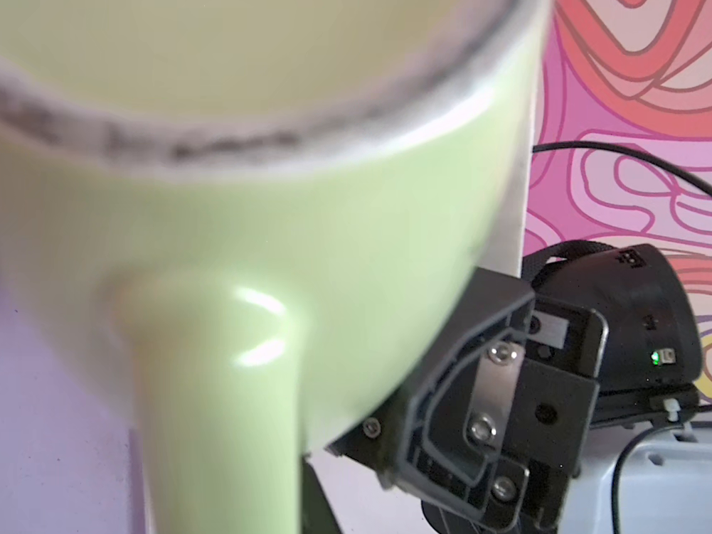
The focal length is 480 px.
### Check whether the distance from the camera to the spot at column 590, row 338 is below 8cm. Write 1 for yes and 0 for no.
0

### Which sits in front relative to the camera, the spot at column 577, row 45 or the spot at column 313, row 512? Answer in a sentence.
The spot at column 313, row 512 is closest.

### Next: the spot at column 594, row 156 or the spot at column 689, row 363, which is closer to the camera? Answer in a sentence.
The closer one is the spot at column 689, row 363.

### What is the distance between the camera and the spot at column 692, row 274? Tell me briefly.
Roughly 63.4cm from the viewpoint.

### How distant is the spot at column 313, row 512 from the spot at column 590, row 338? Answer in a sentence.
I'd say 12.0cm.

### Camera distance of the spot at column 646, row 498? Tell me briefly.
Approximately 27.0cm.

### Say how far the spot at column 689, row 363 is from the spot at column 646, row 498. Tell me briefly.
approx 8.0cm

